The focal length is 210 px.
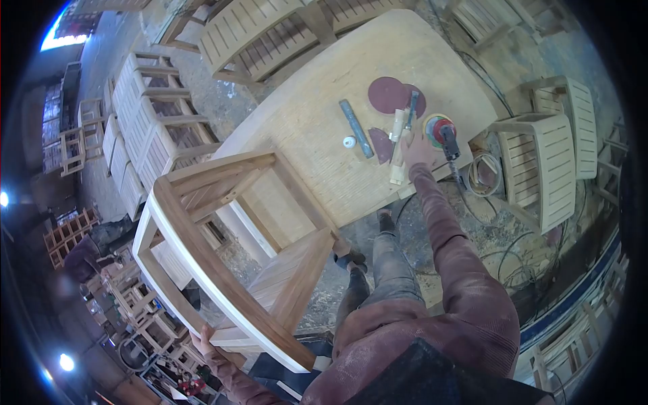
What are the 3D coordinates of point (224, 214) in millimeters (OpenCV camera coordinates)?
(-412, 46, 859)

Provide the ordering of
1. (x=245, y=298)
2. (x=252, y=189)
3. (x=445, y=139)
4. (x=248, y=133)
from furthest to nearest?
1. (x=252, y=189)
2. (x=248, y=133)
3. (x=445, y=139)
4. (x=245, y=298)

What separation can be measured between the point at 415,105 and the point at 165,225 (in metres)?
0.69

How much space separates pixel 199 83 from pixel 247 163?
1.23m

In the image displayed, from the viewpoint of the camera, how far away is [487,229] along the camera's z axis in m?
0.97

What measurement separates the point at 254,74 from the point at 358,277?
1228 millimetres

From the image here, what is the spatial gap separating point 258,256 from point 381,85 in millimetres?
832

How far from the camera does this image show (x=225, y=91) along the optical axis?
3.749ft

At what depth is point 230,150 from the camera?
30.13 inches

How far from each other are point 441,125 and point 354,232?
85.6 centimetres

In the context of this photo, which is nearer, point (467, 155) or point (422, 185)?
point (422, 185)

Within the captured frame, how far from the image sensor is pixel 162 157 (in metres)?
0.90

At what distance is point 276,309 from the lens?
1.155ft

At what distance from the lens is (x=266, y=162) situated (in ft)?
2.14

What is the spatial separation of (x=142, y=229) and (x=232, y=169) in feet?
0.84

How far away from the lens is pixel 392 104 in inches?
21.48

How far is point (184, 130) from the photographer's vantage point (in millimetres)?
1190

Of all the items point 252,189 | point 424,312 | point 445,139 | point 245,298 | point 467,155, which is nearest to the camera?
point 245,298

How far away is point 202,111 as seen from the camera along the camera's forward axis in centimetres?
122.8

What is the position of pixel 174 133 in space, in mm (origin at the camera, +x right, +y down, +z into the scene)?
(-1041, -517, 1190)

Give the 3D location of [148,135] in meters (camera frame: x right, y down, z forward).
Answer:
(-1.007, -0.410, 0.877)
